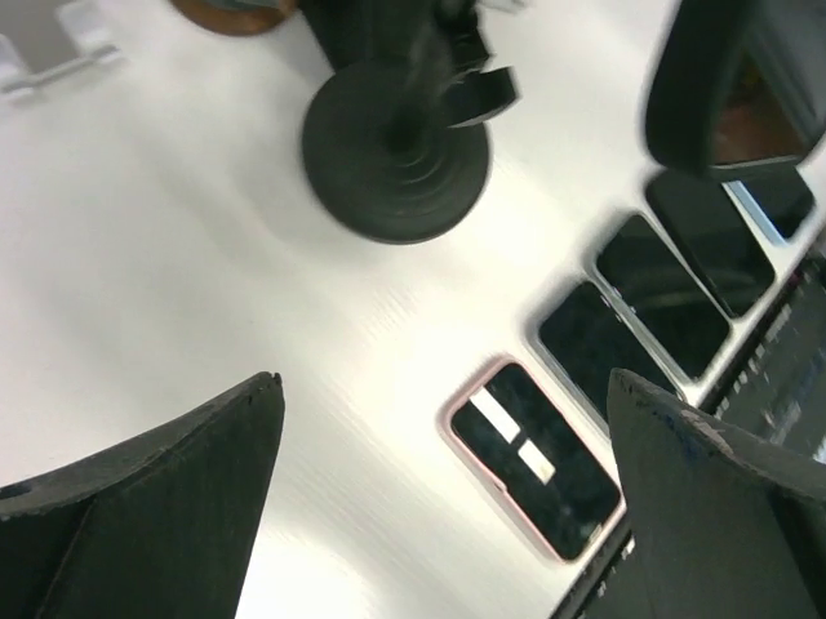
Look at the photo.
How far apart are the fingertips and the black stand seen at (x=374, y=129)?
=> 23.3 cm
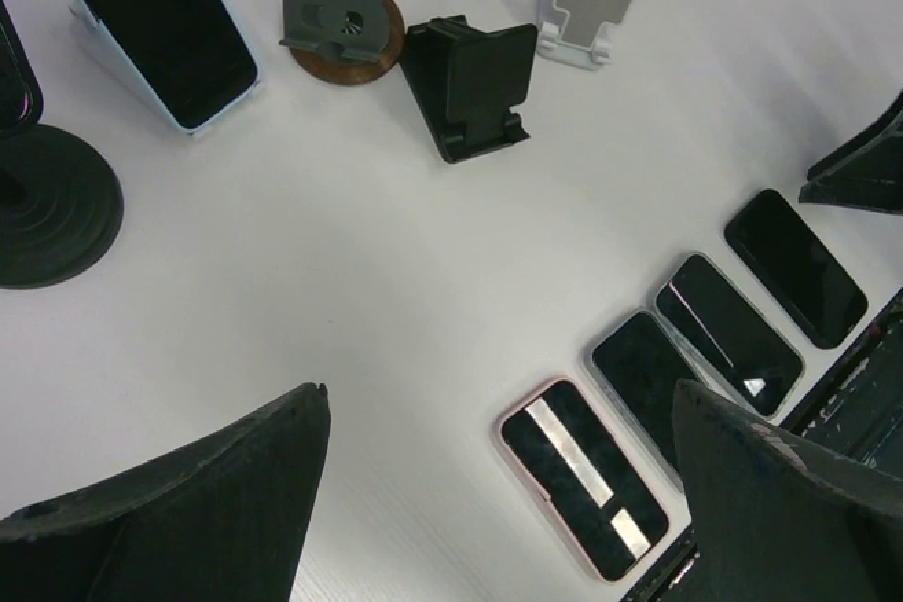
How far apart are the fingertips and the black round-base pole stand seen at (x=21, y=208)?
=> 38.9 cm
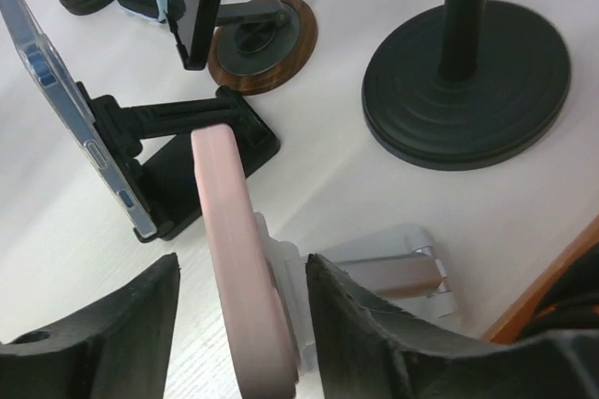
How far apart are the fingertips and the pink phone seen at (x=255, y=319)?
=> 5.3 cm
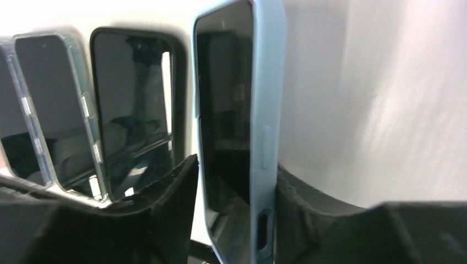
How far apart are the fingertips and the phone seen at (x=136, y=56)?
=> 9.0 cm
